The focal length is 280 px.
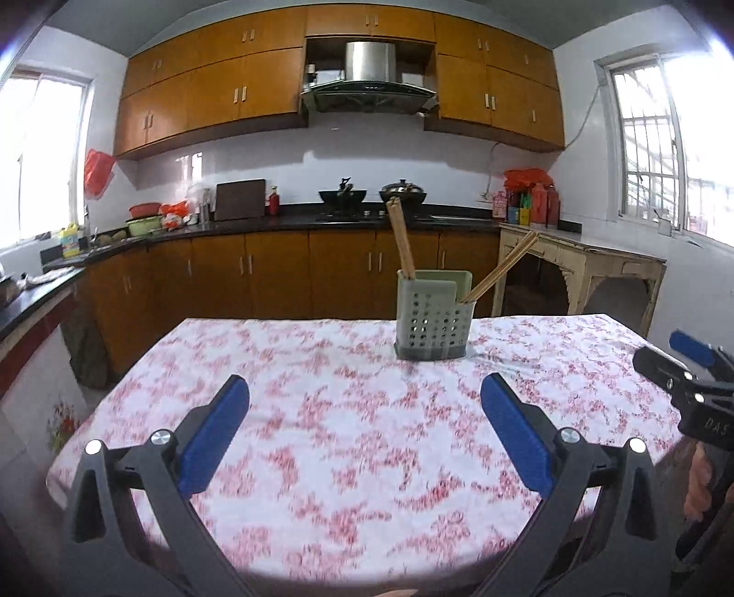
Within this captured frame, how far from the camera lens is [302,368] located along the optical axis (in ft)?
1.454

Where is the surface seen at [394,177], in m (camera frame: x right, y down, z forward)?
(0.214, -0.924, 1.991)

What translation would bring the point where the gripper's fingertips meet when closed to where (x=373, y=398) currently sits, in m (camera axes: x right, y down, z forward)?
(0.010, 0.103, 0.250)

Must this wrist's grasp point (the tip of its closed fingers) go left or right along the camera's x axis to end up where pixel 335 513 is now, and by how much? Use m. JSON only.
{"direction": "left", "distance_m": 0.029}

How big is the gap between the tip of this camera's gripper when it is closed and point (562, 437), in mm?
91

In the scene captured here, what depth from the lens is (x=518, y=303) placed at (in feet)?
4.606

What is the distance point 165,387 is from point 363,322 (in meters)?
0.421

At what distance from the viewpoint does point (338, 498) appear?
0.226 m

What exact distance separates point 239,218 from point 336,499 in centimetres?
210.0

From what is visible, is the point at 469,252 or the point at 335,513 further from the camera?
the point at 469,252

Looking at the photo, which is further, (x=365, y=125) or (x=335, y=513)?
(x=365, y=125)

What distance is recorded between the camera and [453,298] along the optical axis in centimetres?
43.7

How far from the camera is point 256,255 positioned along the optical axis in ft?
5.087

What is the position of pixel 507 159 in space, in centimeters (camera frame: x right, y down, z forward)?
(120.5, -120.2, 197.5)

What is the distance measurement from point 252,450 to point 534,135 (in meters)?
2.365

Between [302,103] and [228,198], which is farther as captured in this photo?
[228,198]

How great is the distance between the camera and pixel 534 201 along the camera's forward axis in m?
1.764

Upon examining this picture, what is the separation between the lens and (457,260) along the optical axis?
1.654m

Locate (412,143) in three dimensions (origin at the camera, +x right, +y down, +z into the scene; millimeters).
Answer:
(355, -1204, 1909)

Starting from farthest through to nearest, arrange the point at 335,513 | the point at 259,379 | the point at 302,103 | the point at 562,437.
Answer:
1. the point at 302,103
2. the point at 259,379
3. the point at 335,513
4. the point at 562,437

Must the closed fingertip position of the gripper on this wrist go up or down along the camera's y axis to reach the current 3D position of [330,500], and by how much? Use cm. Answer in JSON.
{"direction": "down", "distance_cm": 16.0}

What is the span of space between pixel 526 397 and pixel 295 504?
350 millimetres

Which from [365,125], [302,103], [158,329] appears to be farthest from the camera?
[365,125]

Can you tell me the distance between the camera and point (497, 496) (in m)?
0.215

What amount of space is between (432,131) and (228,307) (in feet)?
6.455

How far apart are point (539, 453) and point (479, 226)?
1.729m

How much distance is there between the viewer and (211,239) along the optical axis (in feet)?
4.890
